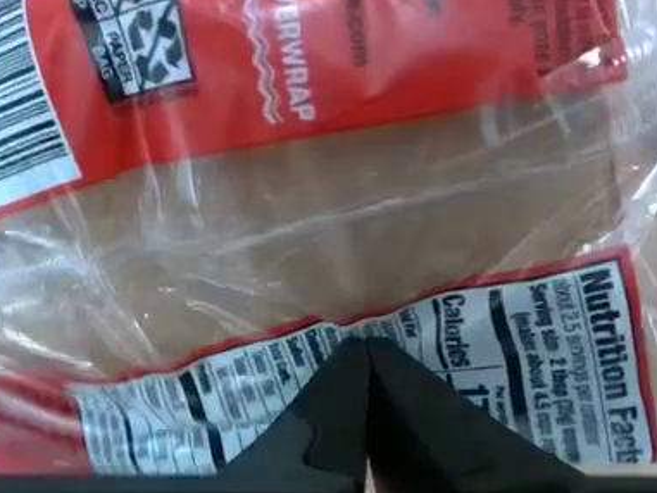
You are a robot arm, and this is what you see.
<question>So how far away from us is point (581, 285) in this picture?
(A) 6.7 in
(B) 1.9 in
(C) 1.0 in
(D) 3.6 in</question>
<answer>(D) 3.6 in</answer>
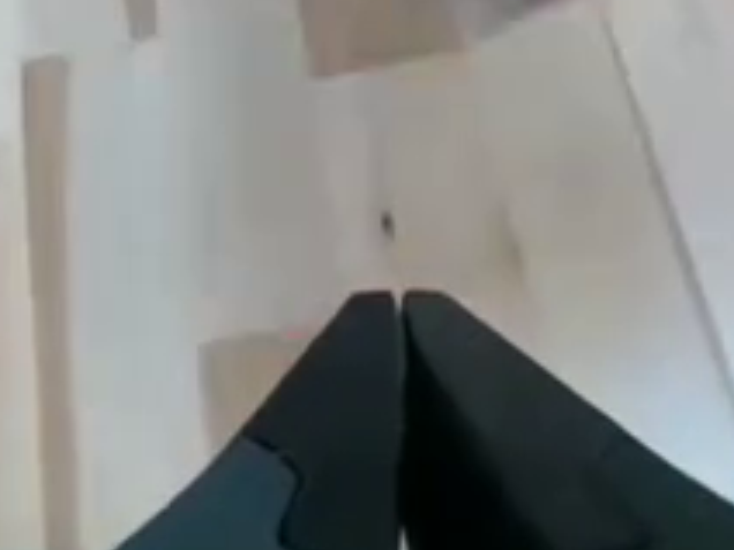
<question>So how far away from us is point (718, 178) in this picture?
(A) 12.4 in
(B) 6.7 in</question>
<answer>(A) 12.4 in</answer>
